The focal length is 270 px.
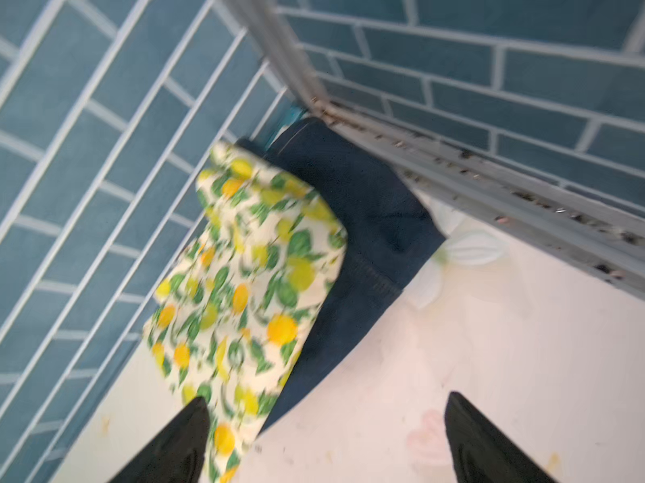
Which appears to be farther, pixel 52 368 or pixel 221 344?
pixel 52 368

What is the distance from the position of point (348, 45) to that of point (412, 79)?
2.97 inches

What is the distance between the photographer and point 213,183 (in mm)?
256

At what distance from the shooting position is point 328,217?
8.03 inches

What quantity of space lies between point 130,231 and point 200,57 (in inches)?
8.30

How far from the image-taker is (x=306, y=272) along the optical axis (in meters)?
0.196

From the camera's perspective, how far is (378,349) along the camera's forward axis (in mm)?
239

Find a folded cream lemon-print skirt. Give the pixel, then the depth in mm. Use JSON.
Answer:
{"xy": [248, 285], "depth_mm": 231}

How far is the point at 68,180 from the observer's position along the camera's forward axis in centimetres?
27.4

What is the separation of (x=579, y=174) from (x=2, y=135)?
1.597 ft

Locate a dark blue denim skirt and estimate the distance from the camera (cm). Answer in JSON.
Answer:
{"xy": [364, 217], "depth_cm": 23.3}

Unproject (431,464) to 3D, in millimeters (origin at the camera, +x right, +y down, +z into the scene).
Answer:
(80, 154, 198)

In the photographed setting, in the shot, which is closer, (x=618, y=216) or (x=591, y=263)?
(x=591, y=263)

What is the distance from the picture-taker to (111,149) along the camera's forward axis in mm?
287

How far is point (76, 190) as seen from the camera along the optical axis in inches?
11.09

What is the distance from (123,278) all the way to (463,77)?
43.5cm

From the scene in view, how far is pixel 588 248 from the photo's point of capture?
0.209m

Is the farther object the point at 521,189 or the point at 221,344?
the point at 521,189

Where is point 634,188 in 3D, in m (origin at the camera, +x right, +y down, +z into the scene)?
(0.230, -0.037, 0.204)
